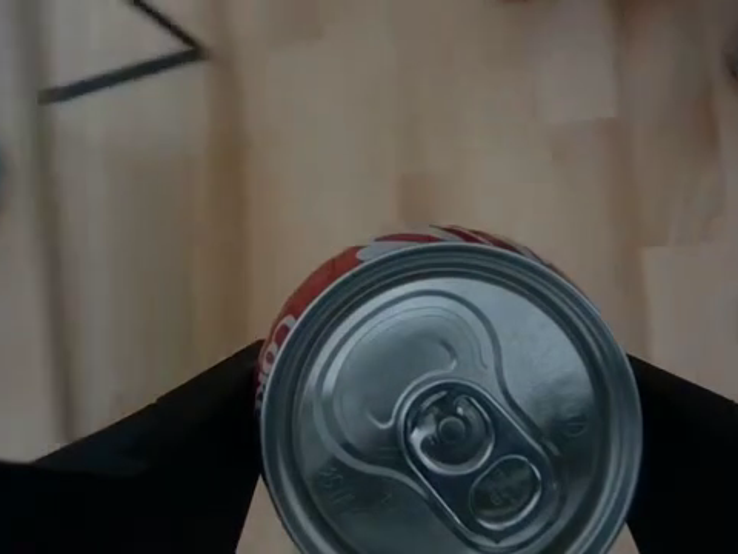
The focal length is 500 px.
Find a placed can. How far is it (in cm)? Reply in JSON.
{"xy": [449, 399], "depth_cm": 6.6}
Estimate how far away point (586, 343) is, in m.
0.07
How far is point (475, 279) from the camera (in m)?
0.07
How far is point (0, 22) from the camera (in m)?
0.22
